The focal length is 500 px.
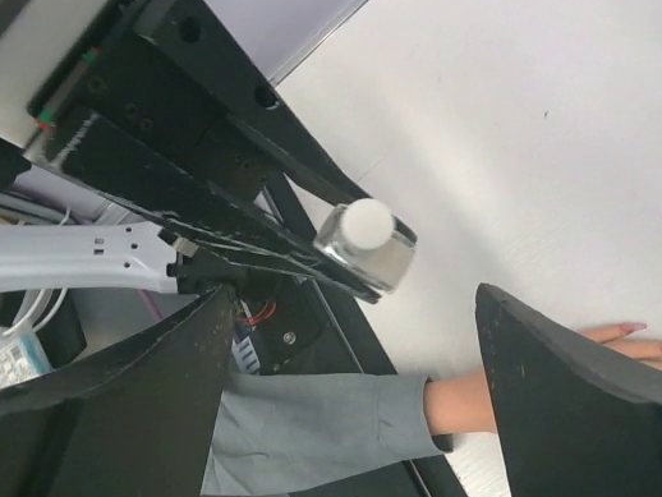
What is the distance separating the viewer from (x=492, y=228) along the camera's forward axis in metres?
0.481

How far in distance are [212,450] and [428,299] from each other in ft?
0.877

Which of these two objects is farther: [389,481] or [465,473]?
[389,481]

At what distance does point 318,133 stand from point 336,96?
0.053 m

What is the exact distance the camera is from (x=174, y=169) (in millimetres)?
168

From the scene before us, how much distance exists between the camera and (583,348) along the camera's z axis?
0.093 metres

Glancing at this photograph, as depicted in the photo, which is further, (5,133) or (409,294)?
(409,294)

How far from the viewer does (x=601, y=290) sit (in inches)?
16.45

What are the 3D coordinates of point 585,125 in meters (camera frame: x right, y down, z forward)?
(0.244, -0.117, 0.458)

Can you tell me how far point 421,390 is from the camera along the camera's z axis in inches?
16.67

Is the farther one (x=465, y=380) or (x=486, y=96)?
(x=486, y=96)

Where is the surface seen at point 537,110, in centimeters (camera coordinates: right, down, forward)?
(20.8, -13.9, 48.7)

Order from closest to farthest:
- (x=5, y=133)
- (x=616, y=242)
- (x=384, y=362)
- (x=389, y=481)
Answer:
(x=5, y=133), (x=616, y=242), (x=389, y=481), (x=384, y=362)

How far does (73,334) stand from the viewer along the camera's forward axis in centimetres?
74.2

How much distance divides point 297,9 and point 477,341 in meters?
0.521

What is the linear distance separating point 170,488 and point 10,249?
0.413 metres

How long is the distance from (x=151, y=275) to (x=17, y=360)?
38.5cm

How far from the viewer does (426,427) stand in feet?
1.347

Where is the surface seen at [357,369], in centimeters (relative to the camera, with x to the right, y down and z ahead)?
(2.7, 12.4, 51.3)

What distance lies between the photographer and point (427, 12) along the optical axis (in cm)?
58.8

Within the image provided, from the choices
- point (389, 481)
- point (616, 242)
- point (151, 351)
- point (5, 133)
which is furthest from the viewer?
point (389, 481)

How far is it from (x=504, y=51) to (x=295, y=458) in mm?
474

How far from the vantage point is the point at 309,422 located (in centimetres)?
47.9
